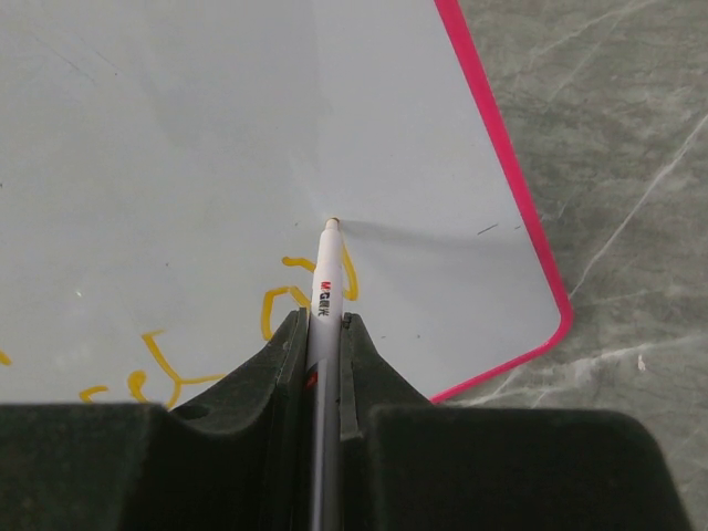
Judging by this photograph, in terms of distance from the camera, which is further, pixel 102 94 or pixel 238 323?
pixel 238 323

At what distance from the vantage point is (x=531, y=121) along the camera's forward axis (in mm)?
299

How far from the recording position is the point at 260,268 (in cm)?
20.4

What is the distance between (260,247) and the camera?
197 millimetres

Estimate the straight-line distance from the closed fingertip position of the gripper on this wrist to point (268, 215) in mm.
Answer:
58

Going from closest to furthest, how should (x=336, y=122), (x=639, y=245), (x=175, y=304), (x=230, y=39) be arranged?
1. (x=230, y=39)
2. (x=336, y=122)
3. (x=175, y=304)
4. (x=639, y=245)

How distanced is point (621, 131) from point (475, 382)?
17.1cm

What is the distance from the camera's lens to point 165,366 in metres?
0.238

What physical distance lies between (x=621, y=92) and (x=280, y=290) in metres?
0.235

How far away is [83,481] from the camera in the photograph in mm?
31

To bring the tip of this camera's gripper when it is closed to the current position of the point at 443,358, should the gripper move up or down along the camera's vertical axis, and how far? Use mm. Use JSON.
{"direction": "down", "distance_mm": 32}

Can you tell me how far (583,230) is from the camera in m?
0.283

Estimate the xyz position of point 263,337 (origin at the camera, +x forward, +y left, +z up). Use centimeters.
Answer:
(23.1, 4.4, -3.5)

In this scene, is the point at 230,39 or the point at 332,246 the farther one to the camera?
the point at 332,246

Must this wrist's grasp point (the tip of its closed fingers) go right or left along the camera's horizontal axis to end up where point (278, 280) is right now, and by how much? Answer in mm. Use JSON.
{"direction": "left", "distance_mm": 25}

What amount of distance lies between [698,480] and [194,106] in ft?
0.991

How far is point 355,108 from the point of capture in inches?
6.23

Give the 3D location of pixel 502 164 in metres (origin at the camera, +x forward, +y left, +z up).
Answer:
(0.177, -0.055, 0.037)

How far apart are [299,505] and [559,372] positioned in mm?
242

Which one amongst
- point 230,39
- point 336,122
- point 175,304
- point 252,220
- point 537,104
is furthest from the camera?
point 537,104

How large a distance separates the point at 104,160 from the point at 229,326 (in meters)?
0.093

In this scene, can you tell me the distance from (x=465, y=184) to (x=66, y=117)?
5.49 inches

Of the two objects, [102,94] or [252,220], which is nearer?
[102,94]

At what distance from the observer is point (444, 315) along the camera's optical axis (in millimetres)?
238

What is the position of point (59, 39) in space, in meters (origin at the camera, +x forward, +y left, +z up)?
(0.135, 0.085, 0.065)

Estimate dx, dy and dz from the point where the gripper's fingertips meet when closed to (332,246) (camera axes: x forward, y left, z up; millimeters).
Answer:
(23, -1, 25)

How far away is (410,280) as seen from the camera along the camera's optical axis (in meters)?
0.220
